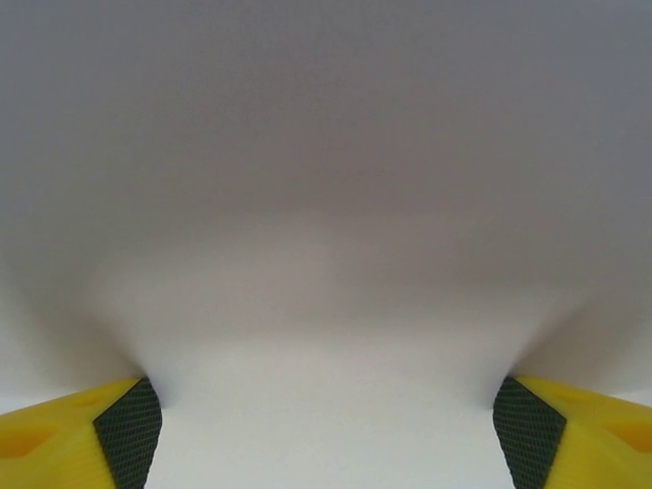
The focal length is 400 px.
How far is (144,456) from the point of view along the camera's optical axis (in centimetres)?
8.7

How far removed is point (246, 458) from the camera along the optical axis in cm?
10.6

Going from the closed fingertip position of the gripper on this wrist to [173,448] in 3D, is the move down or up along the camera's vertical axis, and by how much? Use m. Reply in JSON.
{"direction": "down", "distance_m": 0.018}

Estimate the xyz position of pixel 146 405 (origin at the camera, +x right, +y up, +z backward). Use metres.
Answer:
(-0.039, -0.035, -0.088)

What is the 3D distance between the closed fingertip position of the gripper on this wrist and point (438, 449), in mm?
35

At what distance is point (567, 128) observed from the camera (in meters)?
0.053

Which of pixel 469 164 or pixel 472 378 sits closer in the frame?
pixel 469 164

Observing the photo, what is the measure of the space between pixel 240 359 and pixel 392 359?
31mm

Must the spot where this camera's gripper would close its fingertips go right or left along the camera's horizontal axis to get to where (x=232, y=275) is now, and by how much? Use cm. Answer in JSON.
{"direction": "left", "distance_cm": 1.7}

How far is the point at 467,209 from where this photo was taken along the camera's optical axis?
6.1 centimetres

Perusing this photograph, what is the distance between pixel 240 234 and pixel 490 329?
0.050m

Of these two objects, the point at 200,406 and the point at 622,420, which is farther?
the point at 200,406

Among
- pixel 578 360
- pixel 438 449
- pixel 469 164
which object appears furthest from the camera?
pixel 438 449

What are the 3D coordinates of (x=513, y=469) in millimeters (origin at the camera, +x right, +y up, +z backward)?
(42, -48, -86)

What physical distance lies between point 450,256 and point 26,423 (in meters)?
0.079

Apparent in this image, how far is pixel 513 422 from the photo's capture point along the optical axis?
8.5 cm

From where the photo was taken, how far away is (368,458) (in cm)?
10.5

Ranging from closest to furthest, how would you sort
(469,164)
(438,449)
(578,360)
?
(469,164) → (578,360) → (438,449)

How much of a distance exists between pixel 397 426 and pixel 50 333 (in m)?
0.078

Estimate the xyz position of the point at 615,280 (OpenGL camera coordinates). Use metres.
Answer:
(0.051, -0.006, -0.069)

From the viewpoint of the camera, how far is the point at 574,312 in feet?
0.241

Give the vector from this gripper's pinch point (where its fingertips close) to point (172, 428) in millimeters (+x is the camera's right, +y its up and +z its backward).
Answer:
(-38, -10, -5)

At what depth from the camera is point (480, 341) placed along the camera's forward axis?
78mm

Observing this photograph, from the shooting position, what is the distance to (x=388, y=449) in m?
0.103

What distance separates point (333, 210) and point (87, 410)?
5.9cm

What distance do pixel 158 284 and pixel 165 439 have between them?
0.053 meters
